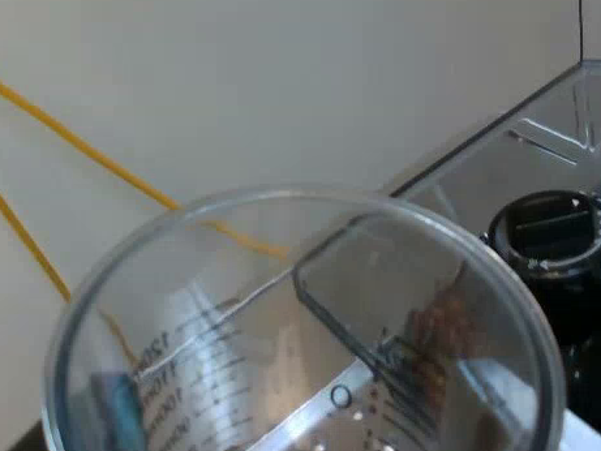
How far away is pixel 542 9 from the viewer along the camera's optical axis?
123.3 centimetres

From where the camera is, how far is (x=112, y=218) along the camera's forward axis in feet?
3.25

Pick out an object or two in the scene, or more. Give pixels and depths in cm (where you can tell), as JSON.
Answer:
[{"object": "clear measuring glass", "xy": [299, 374]}, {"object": "hopper", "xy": [572, 177], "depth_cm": 28.1}]

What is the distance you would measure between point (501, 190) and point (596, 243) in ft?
0.17

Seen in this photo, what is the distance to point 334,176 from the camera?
115.9cm

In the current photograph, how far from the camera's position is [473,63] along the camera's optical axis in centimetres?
120.9

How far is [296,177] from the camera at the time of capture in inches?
44.19

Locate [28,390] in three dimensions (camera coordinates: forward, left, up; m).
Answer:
(1.028, 0.359, -0.218)

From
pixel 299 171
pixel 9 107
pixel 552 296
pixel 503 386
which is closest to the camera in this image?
pixel 503 386

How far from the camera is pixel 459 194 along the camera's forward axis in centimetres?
25.9

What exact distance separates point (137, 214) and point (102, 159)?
0.314 feet

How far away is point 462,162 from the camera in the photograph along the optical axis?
257 millimetres

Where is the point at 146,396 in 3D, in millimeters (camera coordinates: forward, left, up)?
(102, 20, -22)

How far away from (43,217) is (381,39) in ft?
1.68

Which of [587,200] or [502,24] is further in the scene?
[502,24]

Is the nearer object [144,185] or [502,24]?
[144,185]

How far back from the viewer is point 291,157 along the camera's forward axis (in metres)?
1.10

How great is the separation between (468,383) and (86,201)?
904mm
